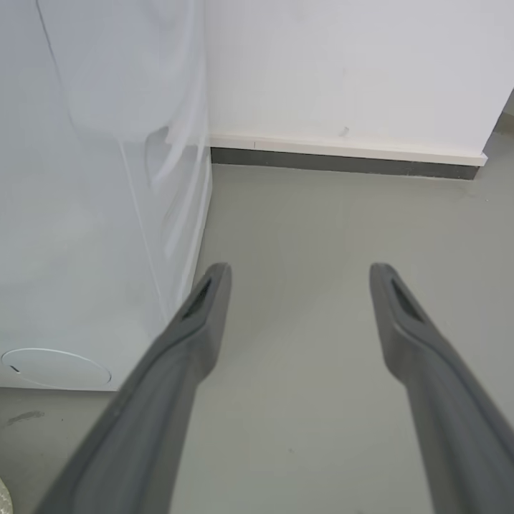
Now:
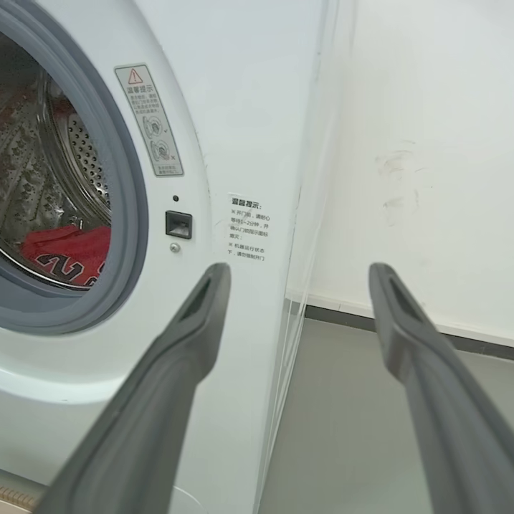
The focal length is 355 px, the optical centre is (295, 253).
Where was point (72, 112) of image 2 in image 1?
out of view
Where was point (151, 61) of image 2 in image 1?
out of view
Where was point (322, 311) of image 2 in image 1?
[233, 152]
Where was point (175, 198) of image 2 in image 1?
out of view
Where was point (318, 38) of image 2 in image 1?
out of view
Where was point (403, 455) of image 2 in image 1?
[328, 279]
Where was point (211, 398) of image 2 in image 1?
[25, 228]
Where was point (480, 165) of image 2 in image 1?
out of view
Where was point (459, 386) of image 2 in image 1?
on the gripper
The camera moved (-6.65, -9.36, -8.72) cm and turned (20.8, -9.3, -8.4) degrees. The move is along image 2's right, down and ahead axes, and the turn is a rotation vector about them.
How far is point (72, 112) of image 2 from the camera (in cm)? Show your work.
Same point in image 1: out of view, so can't triangulate
Depth: about 69.6 cm
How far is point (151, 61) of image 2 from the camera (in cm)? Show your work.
Same point in image 1: out of view, so can't triangulate
Depth: about 24.7 cm
